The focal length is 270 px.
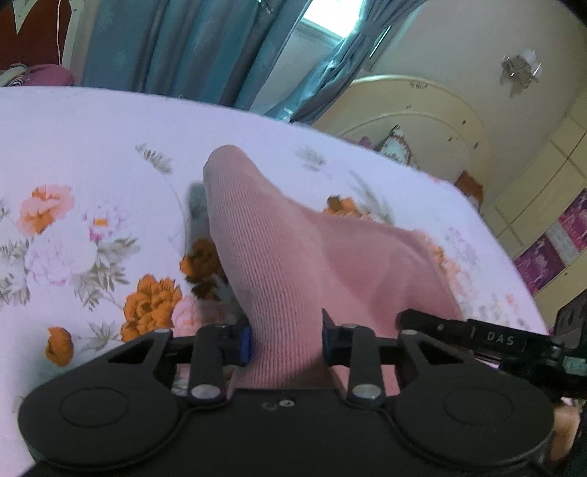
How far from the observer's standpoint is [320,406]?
56 mm

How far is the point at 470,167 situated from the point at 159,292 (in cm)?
222.8

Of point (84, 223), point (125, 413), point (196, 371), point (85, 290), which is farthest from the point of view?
point (84, 223)

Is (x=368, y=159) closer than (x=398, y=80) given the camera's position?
Yes

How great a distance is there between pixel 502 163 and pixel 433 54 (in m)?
1.289

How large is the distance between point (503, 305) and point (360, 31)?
1.188 metres

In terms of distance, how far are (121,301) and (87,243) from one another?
0.058 meters

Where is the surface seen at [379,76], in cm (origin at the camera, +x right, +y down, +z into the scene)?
(47.4, -89.2, 115.4)

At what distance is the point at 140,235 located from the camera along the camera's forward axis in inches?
7.75

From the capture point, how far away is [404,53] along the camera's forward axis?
1076 millimetres

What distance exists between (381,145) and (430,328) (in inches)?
56.68

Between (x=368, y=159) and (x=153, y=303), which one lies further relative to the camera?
(x=368, y=159)

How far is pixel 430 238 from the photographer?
1.459 ft

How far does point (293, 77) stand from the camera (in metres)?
1.144

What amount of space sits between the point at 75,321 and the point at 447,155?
2019 mm

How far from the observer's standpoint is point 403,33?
99.3cm

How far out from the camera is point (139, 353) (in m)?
0.081

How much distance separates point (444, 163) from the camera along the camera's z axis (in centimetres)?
162.6

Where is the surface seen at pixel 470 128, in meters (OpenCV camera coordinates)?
(1.249, -0.818, 1.429)

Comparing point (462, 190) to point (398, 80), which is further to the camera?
point (462, 190)

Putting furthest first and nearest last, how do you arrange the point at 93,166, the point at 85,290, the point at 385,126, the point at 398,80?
the point at 385,126 > the point at 398,80 > the point at 93,166 > the point at 85,290

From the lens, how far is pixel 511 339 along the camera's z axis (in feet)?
0.422

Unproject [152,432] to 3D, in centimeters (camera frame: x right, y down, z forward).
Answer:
(-2.8, 3.8, 4.3)
